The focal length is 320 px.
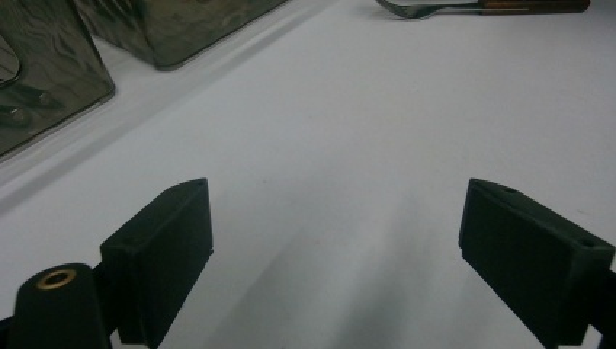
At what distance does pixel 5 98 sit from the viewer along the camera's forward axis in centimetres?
14.3

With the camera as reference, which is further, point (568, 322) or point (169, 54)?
point (169, 54)

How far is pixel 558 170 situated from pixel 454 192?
0.064 metres

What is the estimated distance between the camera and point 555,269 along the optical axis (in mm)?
63

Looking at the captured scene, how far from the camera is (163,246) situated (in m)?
0.069

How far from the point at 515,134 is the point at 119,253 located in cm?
20.2

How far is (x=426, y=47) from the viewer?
236 millimetres

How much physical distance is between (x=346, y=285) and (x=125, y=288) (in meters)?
0.084

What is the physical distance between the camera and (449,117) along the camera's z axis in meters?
0.189

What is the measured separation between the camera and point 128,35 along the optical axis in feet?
0.644

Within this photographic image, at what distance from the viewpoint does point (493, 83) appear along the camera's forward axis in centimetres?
21.2

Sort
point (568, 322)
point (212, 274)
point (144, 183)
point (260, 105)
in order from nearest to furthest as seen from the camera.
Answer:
point (568, 322) < point (212, 274) < point (144, 183) < point (260, 105)

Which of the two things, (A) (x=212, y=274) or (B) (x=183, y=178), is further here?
(B) (x=183, y=178)

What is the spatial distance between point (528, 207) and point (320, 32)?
20.8 centimetres

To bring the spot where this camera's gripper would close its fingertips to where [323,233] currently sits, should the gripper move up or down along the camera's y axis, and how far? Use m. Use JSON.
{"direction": "down", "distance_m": 0.018}

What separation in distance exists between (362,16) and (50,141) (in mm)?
234

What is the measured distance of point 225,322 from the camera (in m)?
0.115

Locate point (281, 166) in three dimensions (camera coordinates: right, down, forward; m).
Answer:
(-0.014, -0.004, 0.161)

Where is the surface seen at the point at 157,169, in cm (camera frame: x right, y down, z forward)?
(-7.5, -0.3, 15.6)

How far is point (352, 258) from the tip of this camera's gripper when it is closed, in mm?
35

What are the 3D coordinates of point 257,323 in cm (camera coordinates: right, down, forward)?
(-1.8, 5.4, 11.5)

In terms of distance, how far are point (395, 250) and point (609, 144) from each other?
15.1cm

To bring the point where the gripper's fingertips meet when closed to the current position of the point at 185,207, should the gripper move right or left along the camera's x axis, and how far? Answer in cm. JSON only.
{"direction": "left", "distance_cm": 4.1}

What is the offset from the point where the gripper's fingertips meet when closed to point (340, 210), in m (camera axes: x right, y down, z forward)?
(0.006, 0.009, 0.033)

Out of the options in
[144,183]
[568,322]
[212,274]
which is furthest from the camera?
[144,183]

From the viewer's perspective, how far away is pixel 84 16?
21.6 centimetres

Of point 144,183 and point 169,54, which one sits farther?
point 169,54
